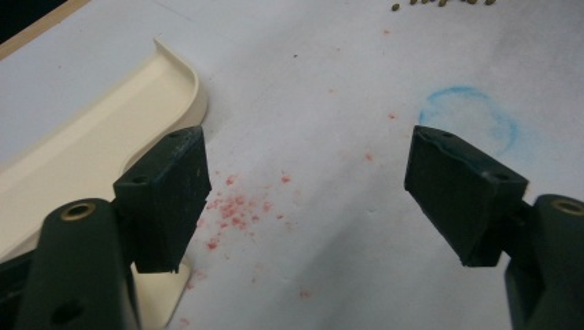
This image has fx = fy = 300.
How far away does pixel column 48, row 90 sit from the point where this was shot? Approximately 25.9 cm
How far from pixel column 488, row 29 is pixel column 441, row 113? Approximately 7.1 cm
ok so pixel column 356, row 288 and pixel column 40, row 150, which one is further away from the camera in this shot Pixel column 40, row 150
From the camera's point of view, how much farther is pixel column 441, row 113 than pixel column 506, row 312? Approximately 4.8 cm
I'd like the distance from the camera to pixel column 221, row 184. Approximately 16.9 cm
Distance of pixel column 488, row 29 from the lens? Approximately 18.2 cm
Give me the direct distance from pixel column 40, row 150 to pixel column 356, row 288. Approximately 23.9 cm
